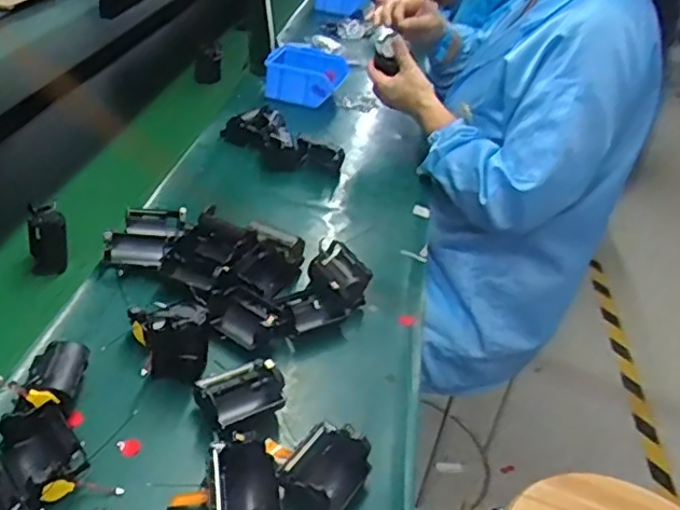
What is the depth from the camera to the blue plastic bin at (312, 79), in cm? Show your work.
Edge pixels: (265, 71), (349, 71)
True size across the view ≈ 16.2 cm
Size in the image = 349 - 265 = 84 px
Focal length ≈ 660 px
Depth = focal length × true size / size in the image = 660 × 16.2 / 84 = 127.3 cm
